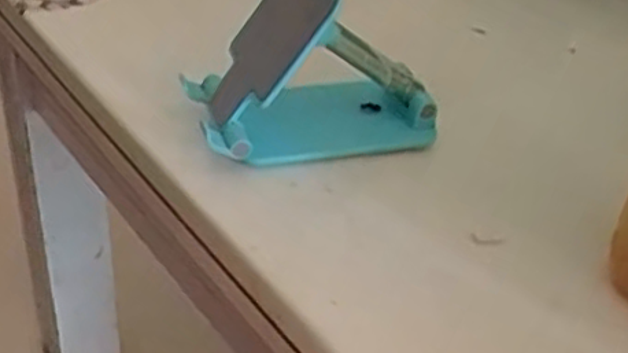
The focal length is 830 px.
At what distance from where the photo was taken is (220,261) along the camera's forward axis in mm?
390

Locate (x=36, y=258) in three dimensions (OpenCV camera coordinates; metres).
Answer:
(-0.278, 0.082, 0.816)

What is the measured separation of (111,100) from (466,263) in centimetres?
21.5

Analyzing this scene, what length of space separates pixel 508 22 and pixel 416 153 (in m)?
0.402

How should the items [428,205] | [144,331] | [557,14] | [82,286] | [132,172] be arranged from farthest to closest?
1. [144,331]
2. [82,286]
3. [557,14]
4. [132,172]
5. [428,205]

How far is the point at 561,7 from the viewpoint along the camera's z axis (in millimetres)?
702

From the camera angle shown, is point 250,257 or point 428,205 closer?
point 250,257

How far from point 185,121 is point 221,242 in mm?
85

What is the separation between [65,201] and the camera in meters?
0.725

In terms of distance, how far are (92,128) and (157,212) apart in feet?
0.262

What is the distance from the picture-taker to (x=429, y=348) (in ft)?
1.106

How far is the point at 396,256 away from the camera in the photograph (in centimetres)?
38.0

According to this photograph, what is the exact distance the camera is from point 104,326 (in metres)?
0.858

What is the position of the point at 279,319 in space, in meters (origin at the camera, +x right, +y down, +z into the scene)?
(-0.015, 0.062, 0.358)

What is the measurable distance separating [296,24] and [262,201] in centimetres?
8.6

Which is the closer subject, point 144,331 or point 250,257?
point 250,257

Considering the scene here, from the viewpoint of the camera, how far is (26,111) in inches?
26.55

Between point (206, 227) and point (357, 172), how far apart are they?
8.3cm

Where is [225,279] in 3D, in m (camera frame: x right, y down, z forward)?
(-0.042, 0.049, 0.393)

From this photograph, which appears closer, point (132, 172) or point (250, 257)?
point (250, 257)

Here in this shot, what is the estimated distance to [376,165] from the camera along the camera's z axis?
42.8cm

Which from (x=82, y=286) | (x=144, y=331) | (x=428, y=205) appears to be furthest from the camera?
(x=144, y=331)

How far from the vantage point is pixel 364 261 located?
37.7 cm
